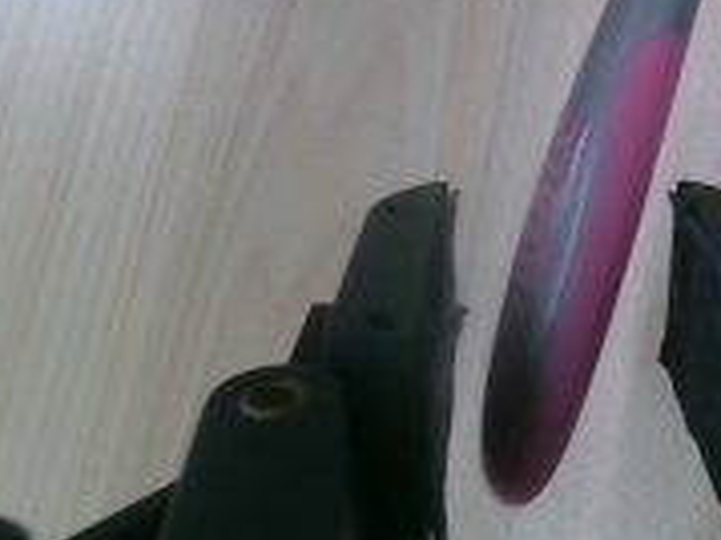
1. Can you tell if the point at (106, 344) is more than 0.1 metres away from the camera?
yes
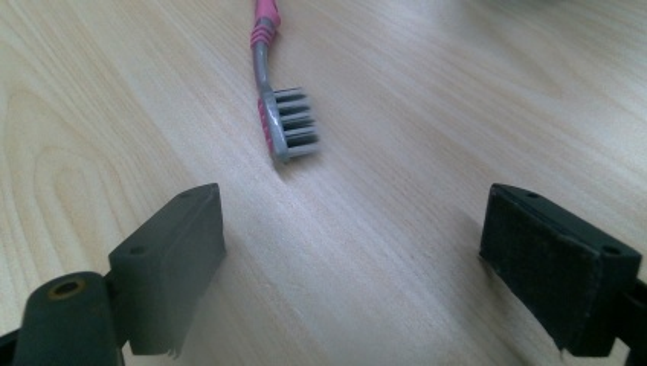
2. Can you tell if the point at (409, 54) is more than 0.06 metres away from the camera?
yes
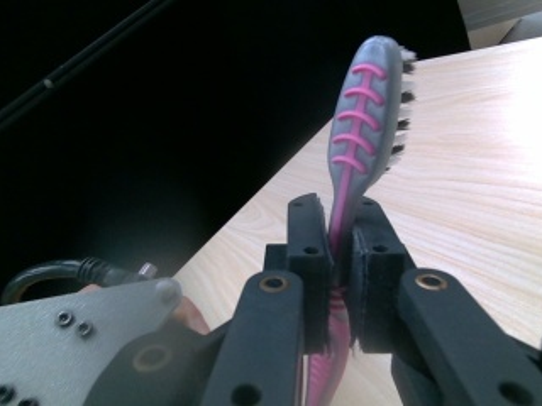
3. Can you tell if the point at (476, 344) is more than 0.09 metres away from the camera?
no
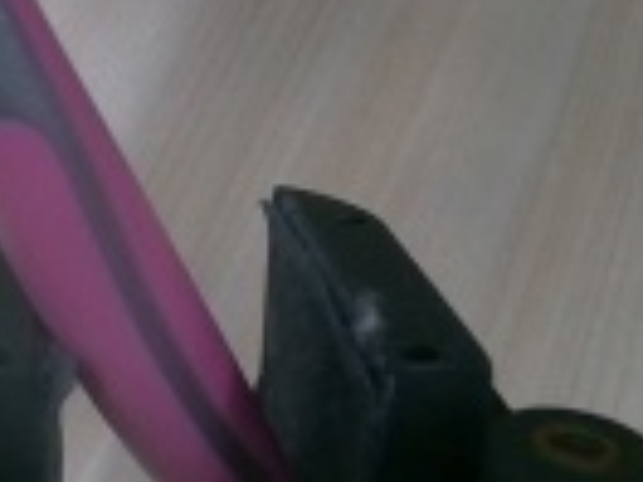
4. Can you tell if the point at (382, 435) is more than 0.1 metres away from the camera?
no
